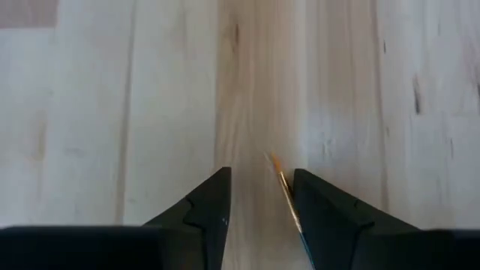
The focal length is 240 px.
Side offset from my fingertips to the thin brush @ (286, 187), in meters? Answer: right 0.011
